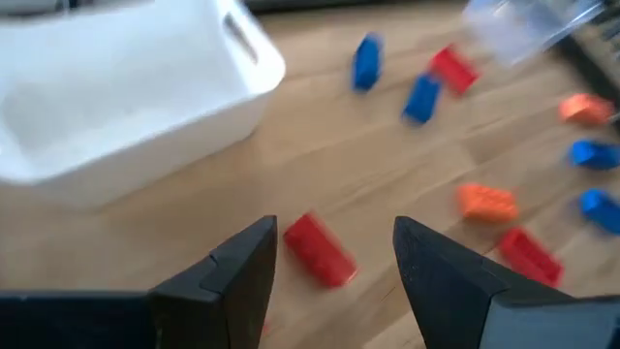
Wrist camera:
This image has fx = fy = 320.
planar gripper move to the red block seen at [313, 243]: Left: 1.0 cm and down: 8.3 cm
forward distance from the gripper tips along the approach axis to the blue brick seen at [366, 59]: 29.2 cm
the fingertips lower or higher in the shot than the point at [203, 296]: Higher
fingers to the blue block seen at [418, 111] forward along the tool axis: 28.5 cm
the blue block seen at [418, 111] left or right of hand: Right
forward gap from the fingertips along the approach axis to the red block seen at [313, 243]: 12.5 cm
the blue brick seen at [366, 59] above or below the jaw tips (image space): Above
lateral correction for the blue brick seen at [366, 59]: Right: 5.2 cm
